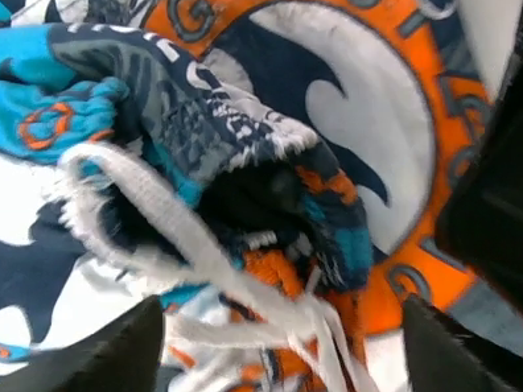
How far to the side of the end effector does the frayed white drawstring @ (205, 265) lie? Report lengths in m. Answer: left 0.022
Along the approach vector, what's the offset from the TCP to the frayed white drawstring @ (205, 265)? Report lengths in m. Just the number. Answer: 0.008
